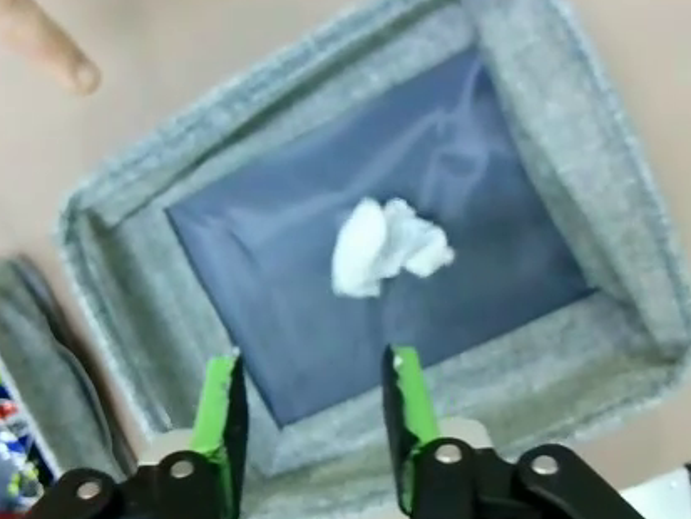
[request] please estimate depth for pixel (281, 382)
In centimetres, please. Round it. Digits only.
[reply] 37
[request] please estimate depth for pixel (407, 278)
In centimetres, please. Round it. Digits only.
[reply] 35
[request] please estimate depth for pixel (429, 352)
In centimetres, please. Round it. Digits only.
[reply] 36
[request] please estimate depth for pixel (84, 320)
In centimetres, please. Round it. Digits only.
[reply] 40
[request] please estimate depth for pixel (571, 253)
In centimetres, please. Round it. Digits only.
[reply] 33
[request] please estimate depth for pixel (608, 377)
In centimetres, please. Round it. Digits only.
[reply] 31
